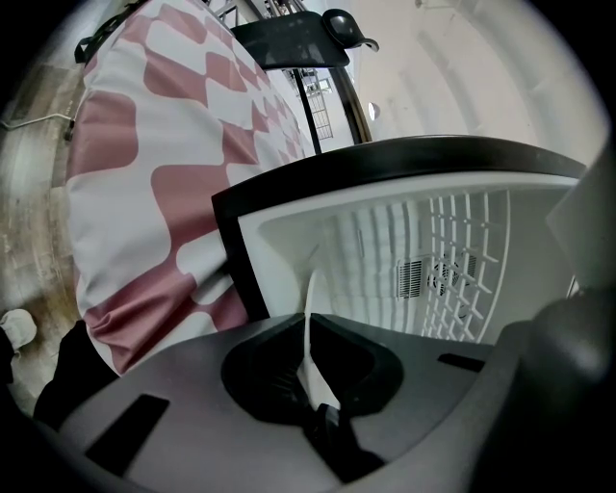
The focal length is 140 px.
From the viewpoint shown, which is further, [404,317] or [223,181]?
[404,317]

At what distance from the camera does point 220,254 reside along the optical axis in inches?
4.55

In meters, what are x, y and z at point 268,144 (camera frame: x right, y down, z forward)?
(-0.074, -0.189, 0.236)

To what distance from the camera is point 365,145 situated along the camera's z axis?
0.062m

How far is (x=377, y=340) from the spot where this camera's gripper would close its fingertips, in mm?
55

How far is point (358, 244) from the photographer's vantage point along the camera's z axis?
10.84 inches

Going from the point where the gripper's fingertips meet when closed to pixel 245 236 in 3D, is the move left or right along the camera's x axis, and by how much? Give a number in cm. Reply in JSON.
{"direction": "left", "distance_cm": 5.0}

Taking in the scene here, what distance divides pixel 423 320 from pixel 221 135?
0.490m

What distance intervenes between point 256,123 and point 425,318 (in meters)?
0.514

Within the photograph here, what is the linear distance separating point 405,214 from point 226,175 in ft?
0.946

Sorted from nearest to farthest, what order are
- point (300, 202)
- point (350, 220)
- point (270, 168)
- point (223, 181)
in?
1. point (300, 202)
2. point (223, 181)
3. point (270, 168)
4. point (350, 220)

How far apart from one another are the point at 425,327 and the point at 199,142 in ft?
1.591

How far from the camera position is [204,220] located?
10.9 cm

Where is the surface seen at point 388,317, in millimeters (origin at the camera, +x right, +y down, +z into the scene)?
(193, 172, 299)

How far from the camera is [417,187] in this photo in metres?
0.060

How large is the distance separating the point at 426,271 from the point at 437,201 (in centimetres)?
15.0

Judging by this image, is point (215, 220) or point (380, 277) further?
point (380, 277)

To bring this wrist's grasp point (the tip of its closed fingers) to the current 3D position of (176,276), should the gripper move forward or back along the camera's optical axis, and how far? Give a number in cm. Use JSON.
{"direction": "back", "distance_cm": 3.2}

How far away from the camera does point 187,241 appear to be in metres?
0.092

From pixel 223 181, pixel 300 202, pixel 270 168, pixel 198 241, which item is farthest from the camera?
pixel 270 168

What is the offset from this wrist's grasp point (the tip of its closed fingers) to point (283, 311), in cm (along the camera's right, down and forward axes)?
(-2.9, 0.4, 0.9)

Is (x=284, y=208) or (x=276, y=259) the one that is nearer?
(x=284, y=208)

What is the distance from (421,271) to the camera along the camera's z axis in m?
0.256

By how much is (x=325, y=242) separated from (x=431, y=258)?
0.209 meters

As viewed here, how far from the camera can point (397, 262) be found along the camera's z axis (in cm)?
26.5

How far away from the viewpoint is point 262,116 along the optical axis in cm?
22.5

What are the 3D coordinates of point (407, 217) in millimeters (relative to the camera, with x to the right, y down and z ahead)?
(186, -52, 237)
